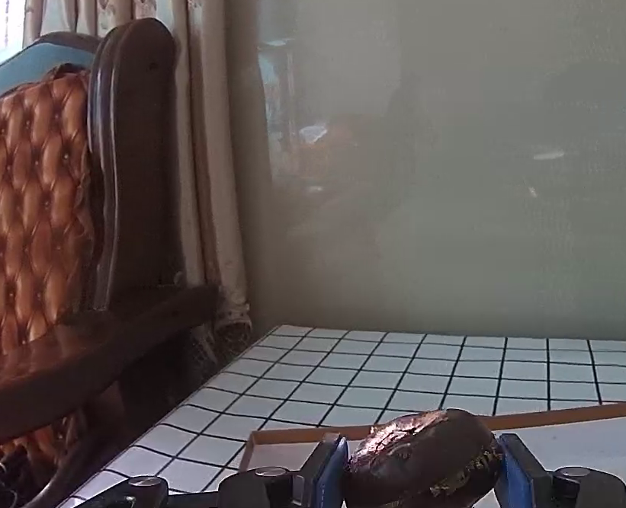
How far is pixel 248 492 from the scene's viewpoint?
0.307ft

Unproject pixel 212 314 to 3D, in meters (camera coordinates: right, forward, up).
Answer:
(-0.127, 0.707, -0.073)

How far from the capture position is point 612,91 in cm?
55.7

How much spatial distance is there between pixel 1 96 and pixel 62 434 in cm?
48.0

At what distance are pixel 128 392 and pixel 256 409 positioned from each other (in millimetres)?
168

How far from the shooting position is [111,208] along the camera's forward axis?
0.618 meters

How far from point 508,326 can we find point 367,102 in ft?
1.051

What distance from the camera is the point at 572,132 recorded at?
58.5cm

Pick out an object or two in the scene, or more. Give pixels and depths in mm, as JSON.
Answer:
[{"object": "checked table", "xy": [347, 363], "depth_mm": 590}, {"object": "dark brown fruit", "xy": [423, 481], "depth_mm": 114}]

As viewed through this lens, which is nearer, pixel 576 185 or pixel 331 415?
pixel 331 415

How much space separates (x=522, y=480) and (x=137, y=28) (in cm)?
65.9

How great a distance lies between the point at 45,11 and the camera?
0.735 metres

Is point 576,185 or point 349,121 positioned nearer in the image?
point 576,185

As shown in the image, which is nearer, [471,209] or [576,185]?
[576,185]

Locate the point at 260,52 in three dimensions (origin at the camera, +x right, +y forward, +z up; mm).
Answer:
(-75, 712, 261)

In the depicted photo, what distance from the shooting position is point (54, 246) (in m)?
0.614

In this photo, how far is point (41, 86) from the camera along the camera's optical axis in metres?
0.654

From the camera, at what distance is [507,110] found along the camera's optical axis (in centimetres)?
61.0
